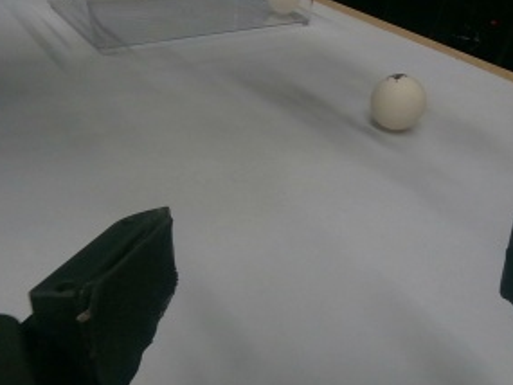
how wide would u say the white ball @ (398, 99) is 1.5 inches
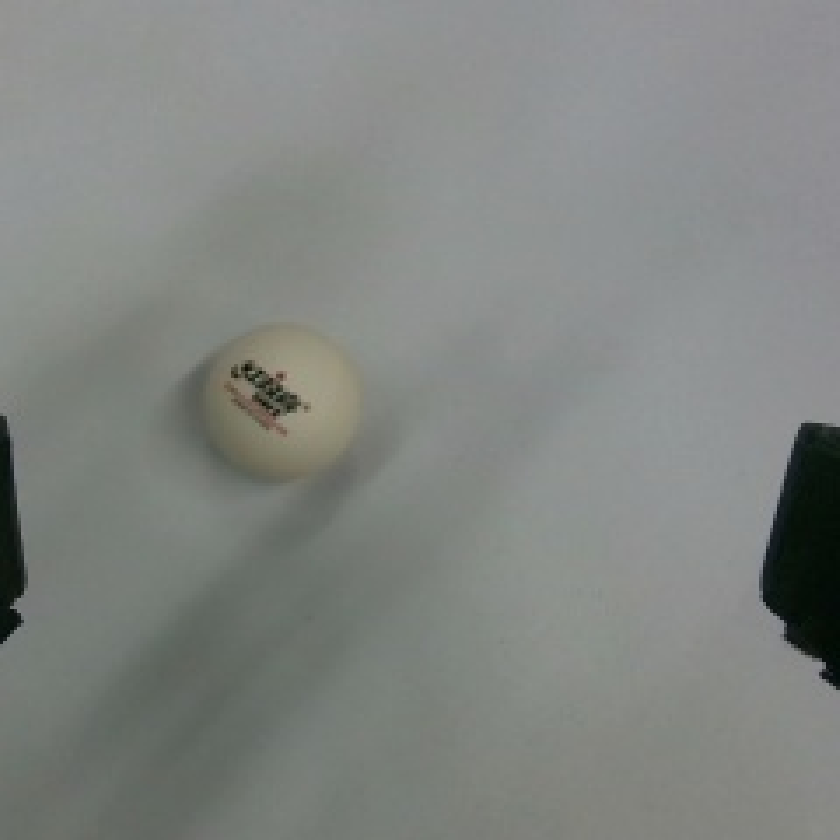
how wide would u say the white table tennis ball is 1.5 inches
